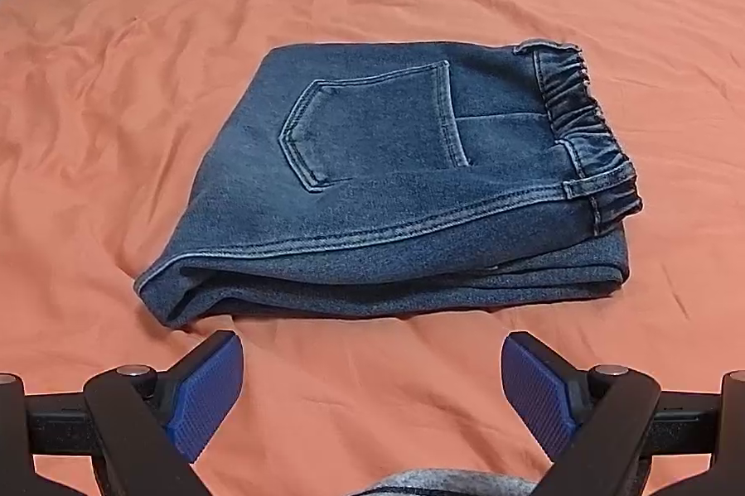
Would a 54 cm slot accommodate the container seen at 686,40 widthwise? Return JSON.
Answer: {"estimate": null}
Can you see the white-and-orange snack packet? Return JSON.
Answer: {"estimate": false}
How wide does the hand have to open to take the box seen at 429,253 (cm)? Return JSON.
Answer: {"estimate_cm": null}
